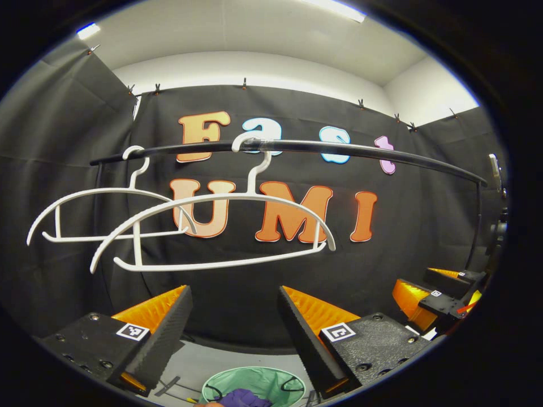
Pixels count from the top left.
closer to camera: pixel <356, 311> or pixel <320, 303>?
pixel <320, 303>
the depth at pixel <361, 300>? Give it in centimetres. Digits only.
96.7
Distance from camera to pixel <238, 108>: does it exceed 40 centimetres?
yes
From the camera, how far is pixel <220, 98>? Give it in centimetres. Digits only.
95.1
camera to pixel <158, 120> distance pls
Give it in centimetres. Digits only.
88.6
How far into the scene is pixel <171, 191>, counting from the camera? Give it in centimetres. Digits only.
88.0
